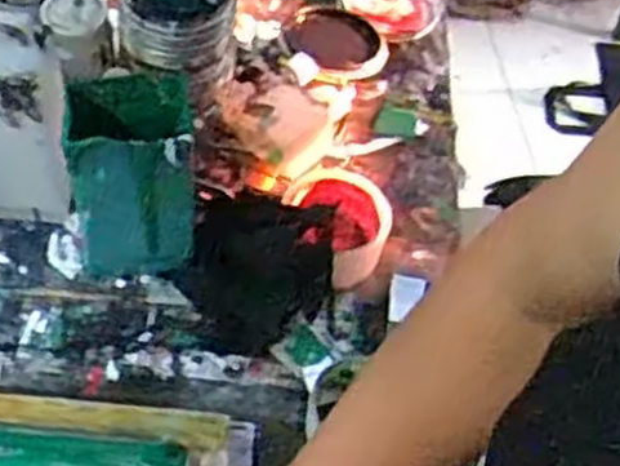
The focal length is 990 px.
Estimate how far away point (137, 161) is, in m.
0.76
